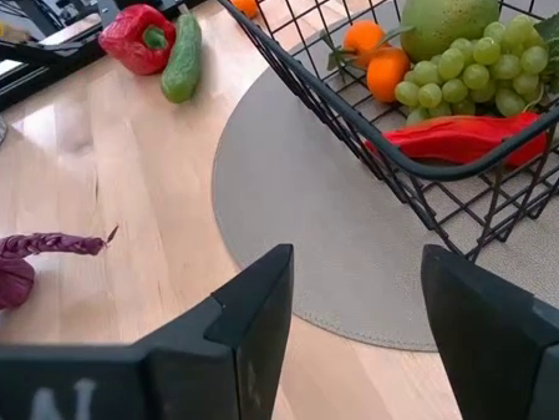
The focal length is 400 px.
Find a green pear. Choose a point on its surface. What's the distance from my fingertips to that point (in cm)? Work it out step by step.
Where the fingertips would meet: at (360, 265), depth ~ 10.9 cm
Green pear: at (447, 8), depth ~ 30.1 cm
Ahead = object depth - fingertip depth = 30.1 - 10.9 = 19.2 cm
Right of the fingertips ~ 8.4 cm
Down from the fingertips ~ -16.1 cm
Straight-line distance = sqrt(ahead**2 + right**2 + down**2) = sqrt(19.2**2 + 8.4**2 + (-16.1)**2) = 26.4 cm
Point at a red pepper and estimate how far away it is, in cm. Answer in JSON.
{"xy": [138, 38], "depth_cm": 48.6}
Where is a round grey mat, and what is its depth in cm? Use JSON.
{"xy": [296, 208], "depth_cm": 31.4}
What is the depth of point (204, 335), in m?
0.061
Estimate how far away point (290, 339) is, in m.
0.251
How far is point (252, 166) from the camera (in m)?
0.359
